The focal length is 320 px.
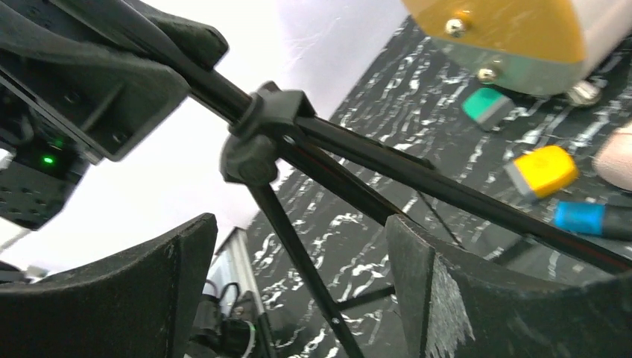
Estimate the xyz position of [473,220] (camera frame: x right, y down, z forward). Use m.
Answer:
(0.179, 0.043, 0.366)

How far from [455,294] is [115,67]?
6.31 inches

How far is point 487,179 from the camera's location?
377 millimetres

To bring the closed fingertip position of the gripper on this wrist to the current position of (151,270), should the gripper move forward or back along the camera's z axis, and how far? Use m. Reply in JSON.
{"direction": "back", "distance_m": 0.060}

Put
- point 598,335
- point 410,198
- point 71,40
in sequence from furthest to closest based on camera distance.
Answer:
point 410,198 → point 71,40 → point 598,335

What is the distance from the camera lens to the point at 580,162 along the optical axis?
31.3 centimetres

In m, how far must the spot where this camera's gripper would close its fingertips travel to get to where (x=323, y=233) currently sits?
0.41

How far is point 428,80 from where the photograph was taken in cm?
54.0

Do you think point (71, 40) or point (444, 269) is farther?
point (71, 40)

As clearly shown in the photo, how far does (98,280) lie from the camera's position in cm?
7.1

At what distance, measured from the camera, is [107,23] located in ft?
0.45

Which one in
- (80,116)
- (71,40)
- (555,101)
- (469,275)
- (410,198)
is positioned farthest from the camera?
(410,198)

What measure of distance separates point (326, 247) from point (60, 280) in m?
0.47

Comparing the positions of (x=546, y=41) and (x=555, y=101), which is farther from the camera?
(x=555, y=101)

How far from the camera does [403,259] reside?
0.12 meters

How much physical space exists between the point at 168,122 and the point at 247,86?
6.93 inches

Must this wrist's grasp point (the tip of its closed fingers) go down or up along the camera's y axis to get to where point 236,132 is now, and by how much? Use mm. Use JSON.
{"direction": "up", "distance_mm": 44}

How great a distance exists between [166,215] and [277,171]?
2.141 feet

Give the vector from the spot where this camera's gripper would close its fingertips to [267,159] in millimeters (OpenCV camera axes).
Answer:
(-16, -29, 10)

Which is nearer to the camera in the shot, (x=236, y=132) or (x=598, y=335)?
(x=598, y=335)

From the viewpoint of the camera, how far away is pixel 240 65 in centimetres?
64.7

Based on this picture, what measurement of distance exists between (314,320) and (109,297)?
1.440 feet

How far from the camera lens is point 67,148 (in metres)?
0.26

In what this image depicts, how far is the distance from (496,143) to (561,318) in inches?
15.53

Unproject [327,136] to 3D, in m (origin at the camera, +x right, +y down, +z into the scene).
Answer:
(0.006, -0.023, 0.166)

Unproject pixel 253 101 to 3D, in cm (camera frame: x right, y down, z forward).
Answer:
(-3.4, -4.3, 17.1)

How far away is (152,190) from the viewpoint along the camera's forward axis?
69.3 centimetres
